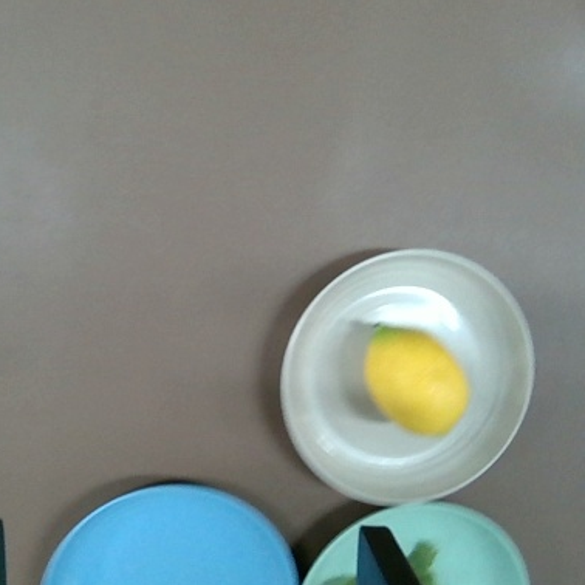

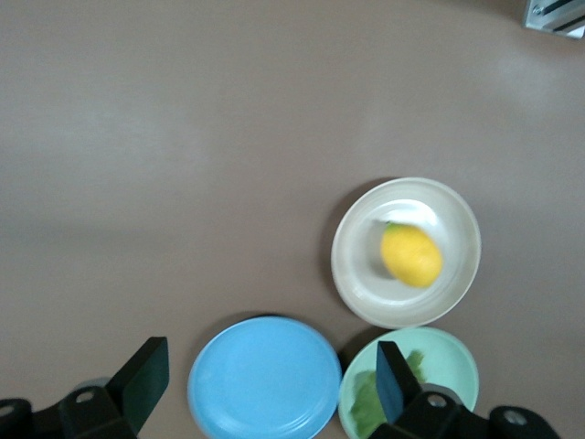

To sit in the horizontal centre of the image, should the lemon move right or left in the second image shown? left
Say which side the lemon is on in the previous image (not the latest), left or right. right
